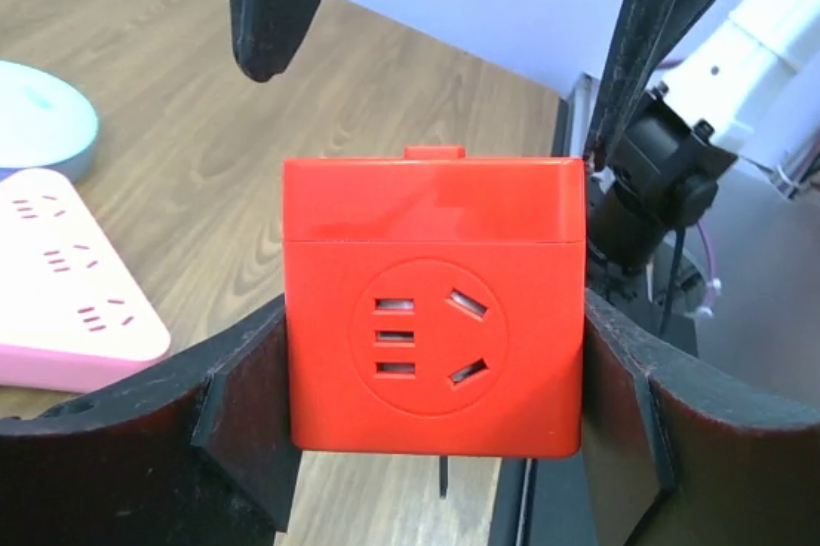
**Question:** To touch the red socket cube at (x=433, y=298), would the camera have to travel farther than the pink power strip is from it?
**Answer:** no

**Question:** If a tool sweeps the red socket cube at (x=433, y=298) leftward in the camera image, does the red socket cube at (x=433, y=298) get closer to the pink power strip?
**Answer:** yes

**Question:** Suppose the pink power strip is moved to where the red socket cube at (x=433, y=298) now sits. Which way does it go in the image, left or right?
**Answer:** right

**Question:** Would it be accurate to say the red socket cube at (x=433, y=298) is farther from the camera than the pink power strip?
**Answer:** no

